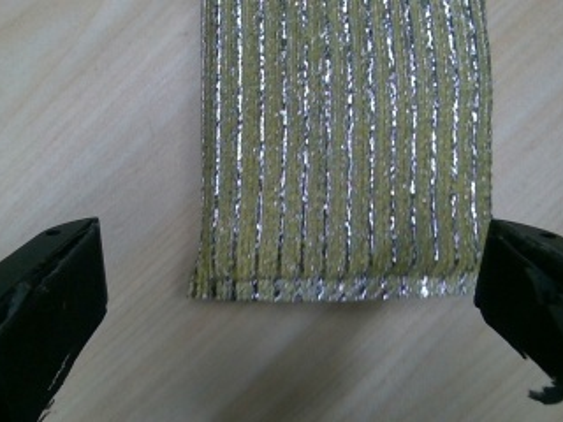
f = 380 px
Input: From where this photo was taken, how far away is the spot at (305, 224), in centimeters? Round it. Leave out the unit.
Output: 12
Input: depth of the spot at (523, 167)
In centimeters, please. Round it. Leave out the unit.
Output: 14
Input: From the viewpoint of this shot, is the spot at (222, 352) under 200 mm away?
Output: Yes.
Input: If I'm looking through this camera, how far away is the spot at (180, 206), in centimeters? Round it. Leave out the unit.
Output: 13
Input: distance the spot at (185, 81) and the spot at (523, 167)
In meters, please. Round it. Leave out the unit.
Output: 0.12
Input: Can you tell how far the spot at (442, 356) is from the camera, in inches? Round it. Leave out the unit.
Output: 5
